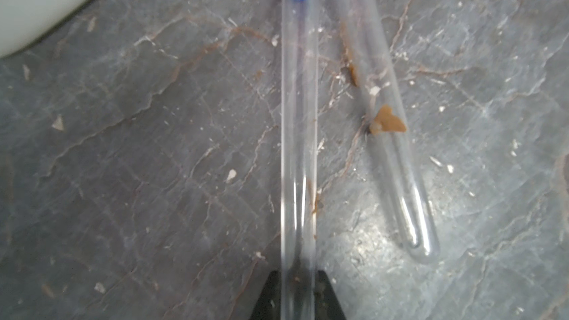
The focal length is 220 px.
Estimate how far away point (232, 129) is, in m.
0.097
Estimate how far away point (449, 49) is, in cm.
10.0
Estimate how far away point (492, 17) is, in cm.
10.1
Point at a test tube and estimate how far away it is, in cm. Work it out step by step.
Location: (363, 33)
Endpoints: (366, 115), (402, 105)
Apparent span = sqrt((402 - 366)^2 + (115 - 105)^2) = 37 px
Real span: about 1.6 cm
Depth = focal length * real span / apparent span = 220 * 1.6 / 37 = 9.5 cm
